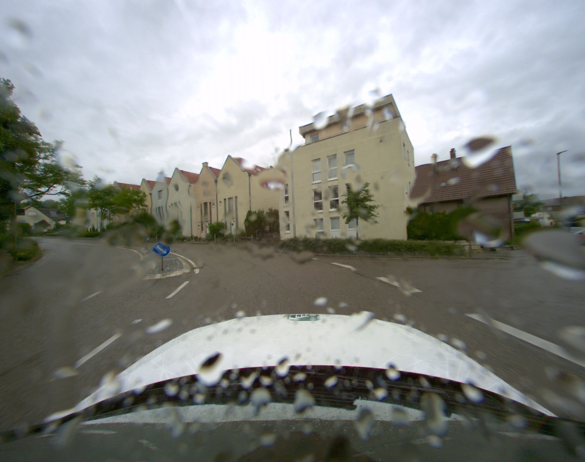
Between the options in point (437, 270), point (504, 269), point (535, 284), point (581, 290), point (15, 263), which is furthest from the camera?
point (15, 263)

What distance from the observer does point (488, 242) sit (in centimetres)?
2220

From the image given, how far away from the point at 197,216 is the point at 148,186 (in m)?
13.9

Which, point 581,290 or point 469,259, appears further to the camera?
point 469,259

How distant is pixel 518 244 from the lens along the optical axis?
68.1ft

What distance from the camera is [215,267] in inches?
384

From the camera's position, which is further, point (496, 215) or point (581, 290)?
point (496, 215)

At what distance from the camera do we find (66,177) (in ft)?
85.3

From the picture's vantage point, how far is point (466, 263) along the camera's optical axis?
374 inches

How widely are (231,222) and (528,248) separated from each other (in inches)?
1125

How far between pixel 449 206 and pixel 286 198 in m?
18.5

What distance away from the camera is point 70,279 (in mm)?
8764

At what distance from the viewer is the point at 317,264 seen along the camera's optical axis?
358 inches

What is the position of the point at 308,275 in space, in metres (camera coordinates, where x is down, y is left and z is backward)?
(1.43, -0.52, -7.34)

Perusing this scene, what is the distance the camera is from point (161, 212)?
35.9m

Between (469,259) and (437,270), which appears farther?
(469,259)

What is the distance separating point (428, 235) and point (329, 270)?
11.9 meters

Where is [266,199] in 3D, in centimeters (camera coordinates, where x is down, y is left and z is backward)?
(-411, 344, -2933)

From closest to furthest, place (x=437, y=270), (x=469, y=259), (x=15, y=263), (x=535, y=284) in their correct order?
(x=535, y=284), (x=437, y=270), (x=469, y=259), (x=15, y=263)

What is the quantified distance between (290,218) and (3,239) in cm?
2934

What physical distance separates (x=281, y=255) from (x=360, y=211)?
5674mm

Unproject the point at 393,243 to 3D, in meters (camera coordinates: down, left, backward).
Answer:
(0.66, -5.38, -11.79)

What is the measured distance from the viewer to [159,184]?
3618cm
